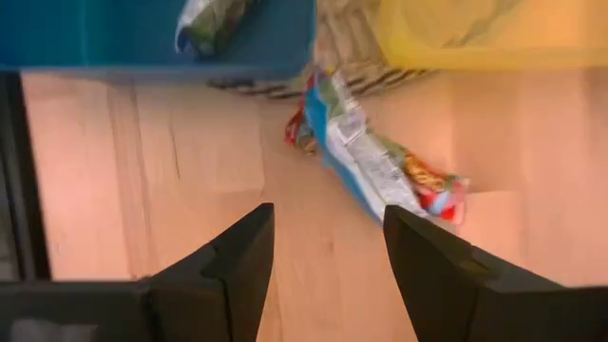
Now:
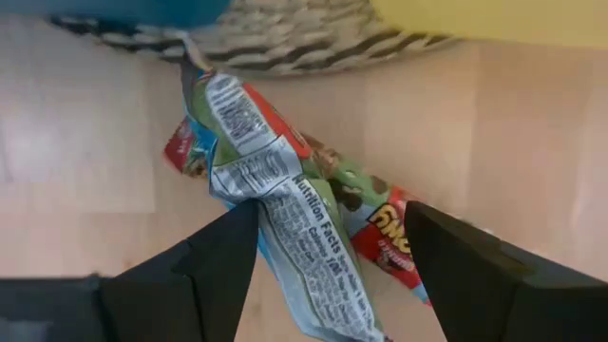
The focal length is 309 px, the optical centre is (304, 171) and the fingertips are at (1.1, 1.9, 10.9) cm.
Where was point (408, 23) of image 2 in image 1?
[405, 63]
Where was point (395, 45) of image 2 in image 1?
[399, 77]
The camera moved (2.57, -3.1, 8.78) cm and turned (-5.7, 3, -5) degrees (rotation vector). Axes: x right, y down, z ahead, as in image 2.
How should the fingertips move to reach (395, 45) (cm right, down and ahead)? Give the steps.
Match in image 1: (399, 77)
Lens distortion: small
Without the rotation = (399, 77) rotated by (5.7, -3, 5) degrees = (394, 52)
Disparity in y = 52 - 45 = 7 px, too small to triangulate
Estimated depth ~ 11.9 cm
Right of the camera = (x - centre x) * depth / focal length = (395 - 304) * 11.9 / 309 = 3.5 cm
Down from the camera = (y - centre y) * depth / focal length = (45 - 171) * 11.9 / 309 = -4.9 cm
Offset = (right, down, depth) - fingertips = (3.5, -4.9, 11.9) - (1.1, 1.9, 10.9) = (2.4, -6.8, 1.0) cm
Between the fingers? no
